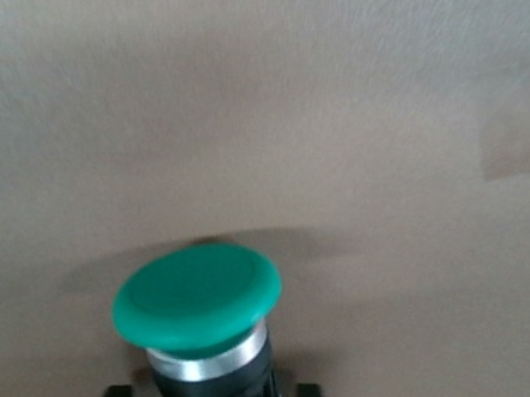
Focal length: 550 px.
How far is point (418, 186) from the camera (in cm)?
14.7
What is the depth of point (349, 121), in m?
0.141
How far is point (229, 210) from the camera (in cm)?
14.7
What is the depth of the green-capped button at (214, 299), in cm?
12.6
